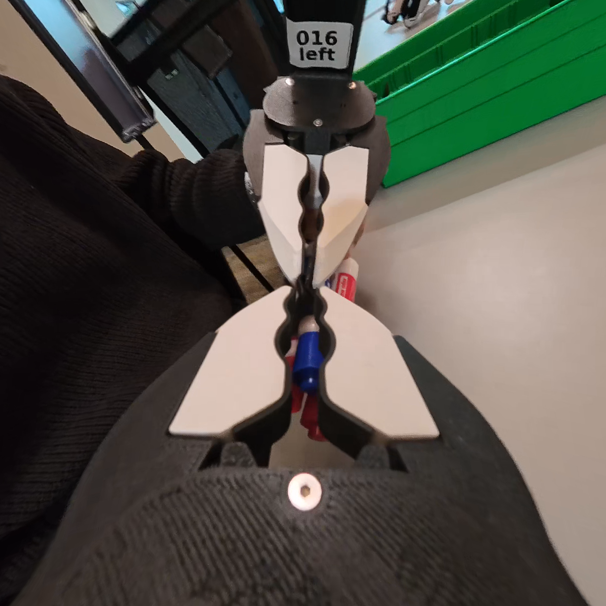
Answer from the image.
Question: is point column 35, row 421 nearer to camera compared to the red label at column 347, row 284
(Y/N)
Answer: N

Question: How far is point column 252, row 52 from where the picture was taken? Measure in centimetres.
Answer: 142.0 cm

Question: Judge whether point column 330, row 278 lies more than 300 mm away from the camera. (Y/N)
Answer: N

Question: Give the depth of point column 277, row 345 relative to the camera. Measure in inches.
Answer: 3.6 in

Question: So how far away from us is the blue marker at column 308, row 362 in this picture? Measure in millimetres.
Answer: 118 mm

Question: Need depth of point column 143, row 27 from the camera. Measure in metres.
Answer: 0.670 m

